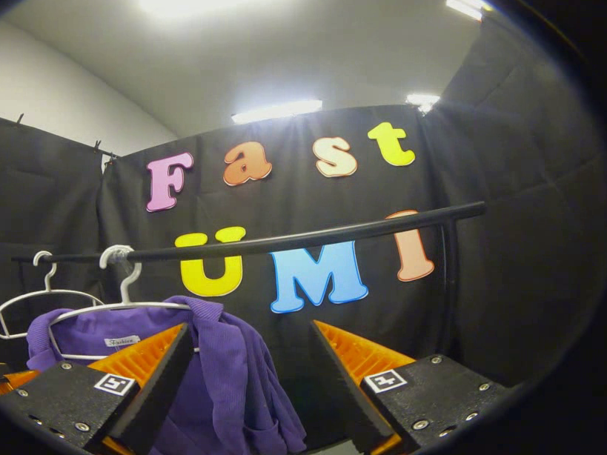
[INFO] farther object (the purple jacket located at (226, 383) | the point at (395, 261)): the point at (395, 261)
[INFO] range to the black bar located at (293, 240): 9.9in
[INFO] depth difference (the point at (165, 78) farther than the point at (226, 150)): 21.7in
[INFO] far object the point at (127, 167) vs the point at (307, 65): the point at (307, 65)
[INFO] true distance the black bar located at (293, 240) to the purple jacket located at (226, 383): 9.8in
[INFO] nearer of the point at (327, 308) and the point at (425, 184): the point at (327, 308)
